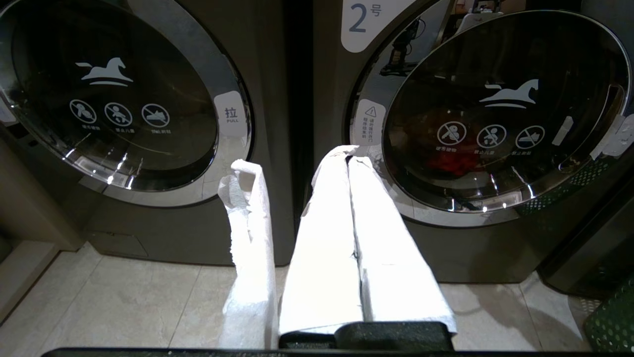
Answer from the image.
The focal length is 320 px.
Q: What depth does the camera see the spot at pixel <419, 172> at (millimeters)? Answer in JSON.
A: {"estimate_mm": 719}
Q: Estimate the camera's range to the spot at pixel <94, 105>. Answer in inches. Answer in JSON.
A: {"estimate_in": 26.2}
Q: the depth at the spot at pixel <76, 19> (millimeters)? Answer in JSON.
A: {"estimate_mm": 555}
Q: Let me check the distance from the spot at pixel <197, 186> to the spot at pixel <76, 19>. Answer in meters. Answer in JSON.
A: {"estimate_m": 0.388}
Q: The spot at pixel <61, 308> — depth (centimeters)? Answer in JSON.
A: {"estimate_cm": 99.5}
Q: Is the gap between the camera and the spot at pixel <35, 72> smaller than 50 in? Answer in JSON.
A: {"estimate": true}
